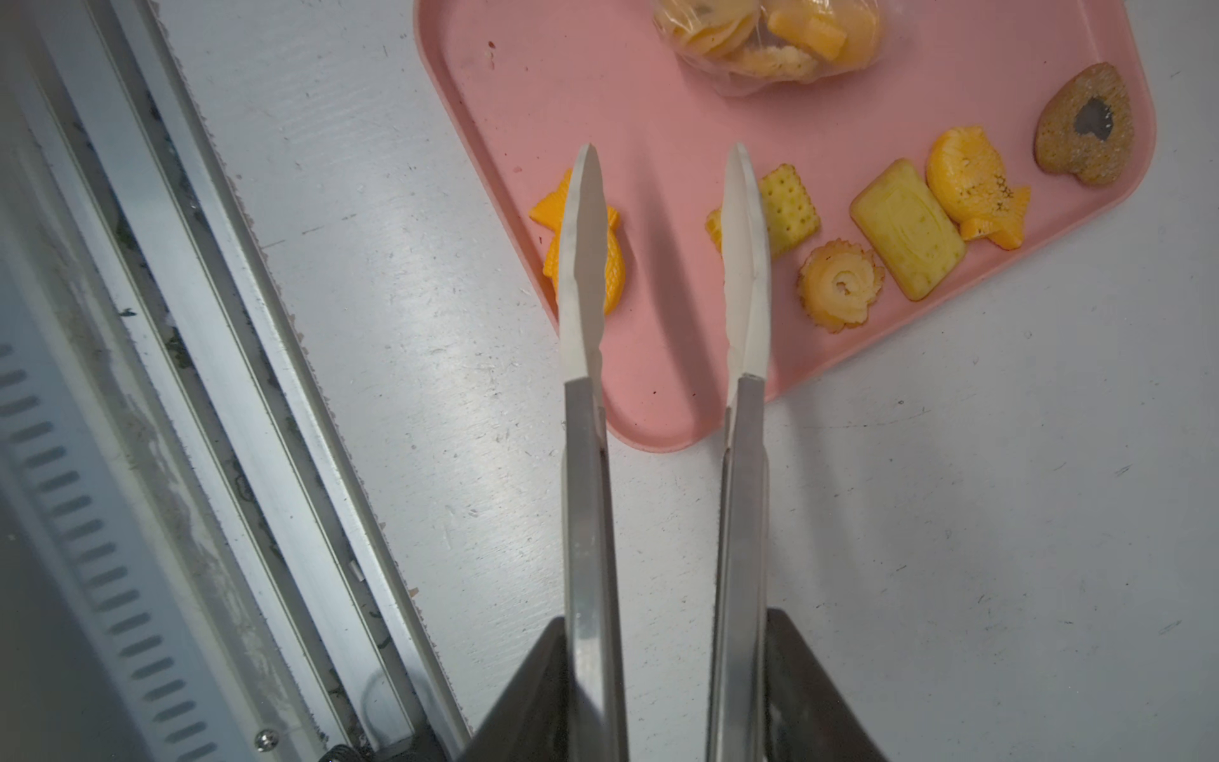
When the round swirl cookie seen at (x=842, y=284) and the brown heart cookie seen at (x=1085, y=126) are slid together sideways, which edge of the round swirl cookie seen at (x=842, y=284) makes contact, right or left? Answer in JSON.

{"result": "right"}

Say someone nudges the brown heart cookie seen at (x=1085, y=126) straight away from the middle of the picture. Would it slide right or left? Answer in JSON.

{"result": "right"}

Measuring in pixels up from the bottom edge of the photo, is the brown heart cookie seen at (x=1085, y=126) at a lesser height than the round swirl cookie seen at (x=842, y=284)? Answer in JSON.

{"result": "no"}

